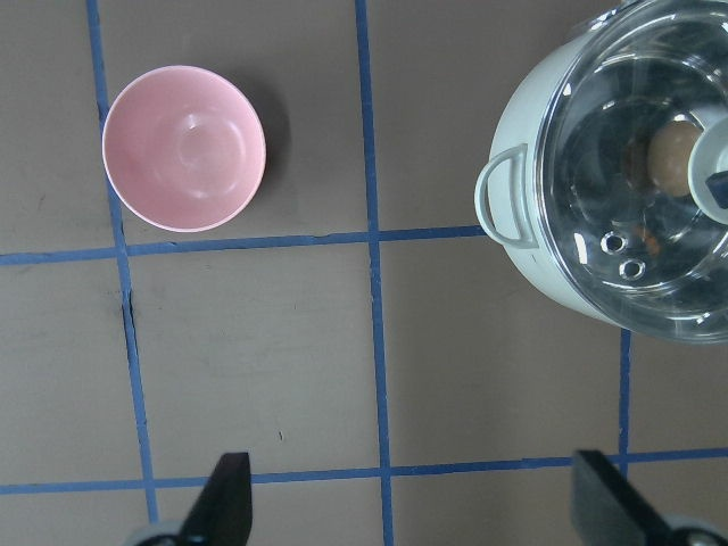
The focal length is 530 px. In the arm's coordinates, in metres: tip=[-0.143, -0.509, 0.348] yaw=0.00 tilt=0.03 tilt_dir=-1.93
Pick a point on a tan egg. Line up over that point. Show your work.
Tan egg: pixel (671, 147)
Spot straight below the gripper: (383, 287)
Offset right in the image ≈ 0.226 m
Offset up in the image ≈ 0.120 m
Image right, in the arm's axes = (cos(yaw), sin(yaw)) = (cos(0.00), sin(0.00)) = (1.000, 0.000)
Image up, in the arm's axes = (-sin(yaw), cos(yaw)) = (0.000, 1.000)
Move = offset right · image right + offset up · image up = 0.226 · (1.000, 0.000) + 0.120 · (0.000, 1.000) = (0.226, 0.120) m
Target = tip + move = (-0.143, -0.509) + (0.226, 0.120) = (0.083, -0.389) m
Distance to move = √(0.226² + 0.120²) = 0.256 m
Lined up to begin with (within 0.02 m)? 0.256 ≥ 0.02, so no
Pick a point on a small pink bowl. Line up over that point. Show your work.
Small pink bowl: pixel (183, 147)
Spot straight below the gripper: (383, 287)
Offset right in the image ≈ -0.179 m
Offset up in the image ≈ 0.132 m
Image right, in the arm's axes = (cos(yaw), sin(yaw)) = (cos(0.00), sin(0.00)) = (1.000, 0.000)
Image up, in the arm's axes = (-sin(yaw), cos(yaw)) = (0.000, 1.000)
Move = offset right · image right + offset up · image up = -0.179 · (1.000, 0.000) + 0.132 · (0.000, 1.000) = (-0.179, 0.132) m
Target = tip + move = (-0.143, -0.509) + (-0.179, 0.132) = (-0.322, -0.377) m
Distance to move = √((-0.179)² + 0.132²) = 0.222 m
Lined up to begin with (within 0.02 m)? 0.222 ≥ 0.02, so no
